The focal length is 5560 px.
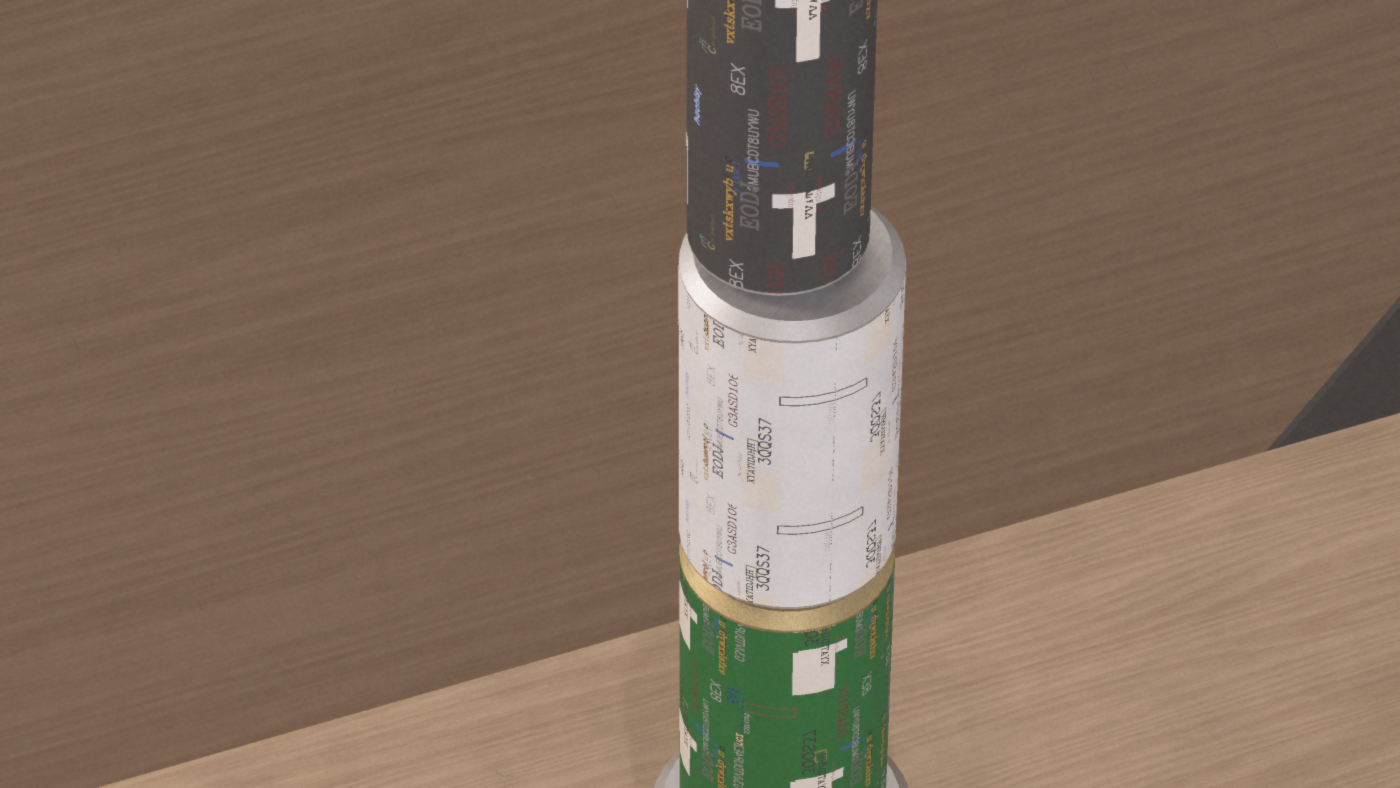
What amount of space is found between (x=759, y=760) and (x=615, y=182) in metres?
1.601

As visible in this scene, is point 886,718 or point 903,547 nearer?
point 886,718

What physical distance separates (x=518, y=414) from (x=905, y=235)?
0.881ft

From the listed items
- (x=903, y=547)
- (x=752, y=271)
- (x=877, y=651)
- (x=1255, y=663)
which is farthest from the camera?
(x=903, y=547)

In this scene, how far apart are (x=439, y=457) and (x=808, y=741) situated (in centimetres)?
144.2

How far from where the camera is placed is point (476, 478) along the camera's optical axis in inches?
123.40

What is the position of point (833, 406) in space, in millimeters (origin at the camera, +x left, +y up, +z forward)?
(-39, -4, 1616)

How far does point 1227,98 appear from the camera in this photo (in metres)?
3.358

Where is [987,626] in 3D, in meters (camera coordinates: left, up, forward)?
(-0.098, -0.079, 1.887)

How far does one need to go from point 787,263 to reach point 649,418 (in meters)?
1.583

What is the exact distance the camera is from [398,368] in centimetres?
319.5

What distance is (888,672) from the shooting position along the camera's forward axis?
1730 millimetres

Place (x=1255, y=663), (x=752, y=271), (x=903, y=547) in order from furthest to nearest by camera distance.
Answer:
(x=903, y=547) > (x=1255, y=663) > (x=752, y=271)

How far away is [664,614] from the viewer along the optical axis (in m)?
3.062

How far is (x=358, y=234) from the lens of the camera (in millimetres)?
3273

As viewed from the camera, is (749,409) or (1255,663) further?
(1255,663)

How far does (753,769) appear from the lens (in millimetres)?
1728

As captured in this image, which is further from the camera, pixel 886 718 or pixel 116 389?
pixel 116 389

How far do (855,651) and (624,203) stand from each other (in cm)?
160.9

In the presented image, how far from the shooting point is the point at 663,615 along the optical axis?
10.044 feet

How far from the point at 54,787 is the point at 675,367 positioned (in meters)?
0.458

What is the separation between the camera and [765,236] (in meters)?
1.579

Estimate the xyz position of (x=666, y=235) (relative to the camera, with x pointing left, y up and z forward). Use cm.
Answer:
(2.0, 9.3, 327.3)
